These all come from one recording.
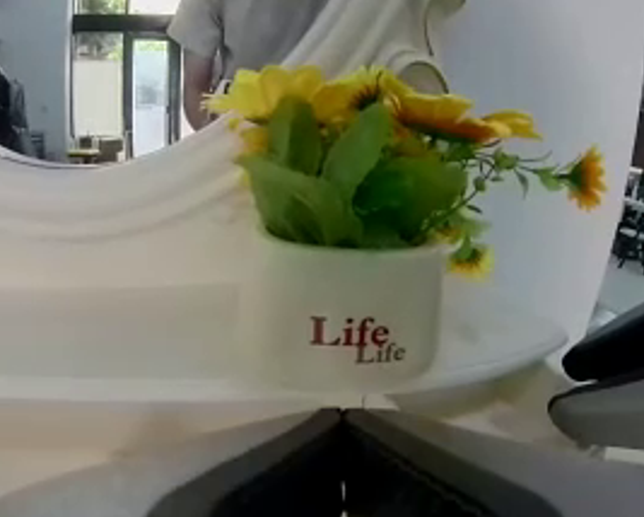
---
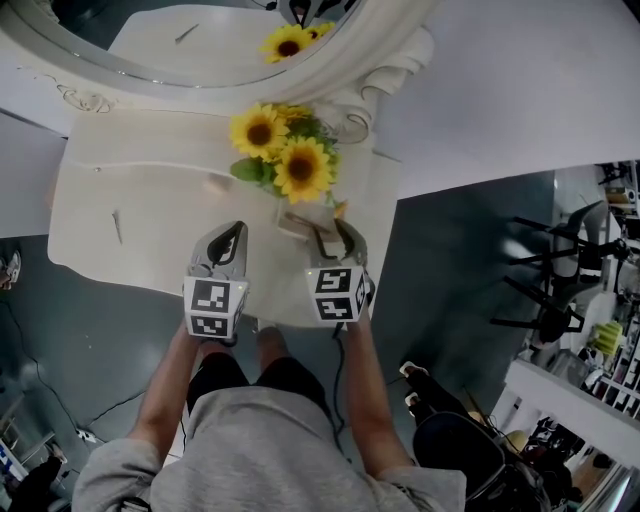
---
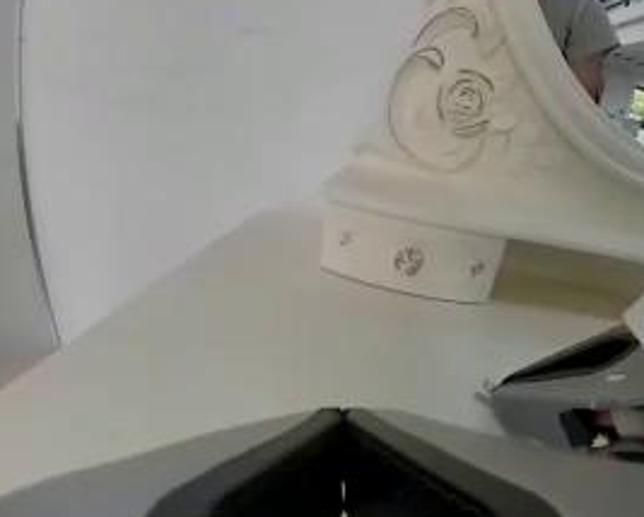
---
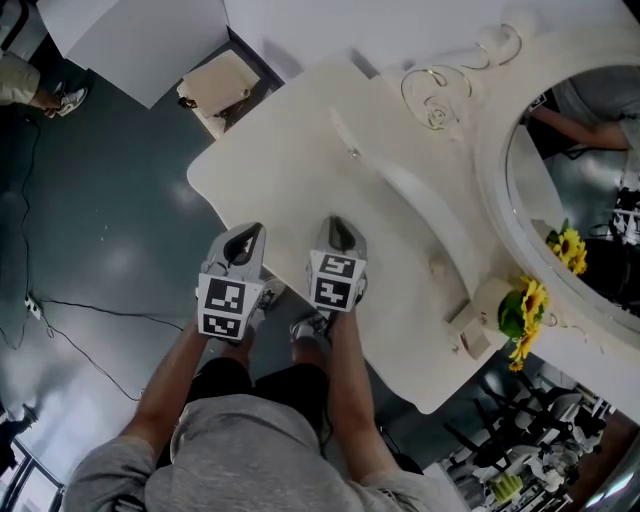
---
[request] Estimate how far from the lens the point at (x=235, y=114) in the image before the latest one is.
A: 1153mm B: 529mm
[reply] B
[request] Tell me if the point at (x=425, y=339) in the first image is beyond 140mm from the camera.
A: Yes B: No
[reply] A
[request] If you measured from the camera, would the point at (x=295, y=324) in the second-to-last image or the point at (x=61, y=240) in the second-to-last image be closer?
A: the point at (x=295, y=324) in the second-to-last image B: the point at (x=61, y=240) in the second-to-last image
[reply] A
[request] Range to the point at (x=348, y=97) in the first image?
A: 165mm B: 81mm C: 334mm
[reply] A
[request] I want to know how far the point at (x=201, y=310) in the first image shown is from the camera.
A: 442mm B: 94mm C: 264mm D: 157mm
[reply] C
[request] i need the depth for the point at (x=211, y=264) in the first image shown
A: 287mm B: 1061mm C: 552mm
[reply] A
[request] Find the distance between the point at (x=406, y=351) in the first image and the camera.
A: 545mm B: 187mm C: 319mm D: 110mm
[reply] B
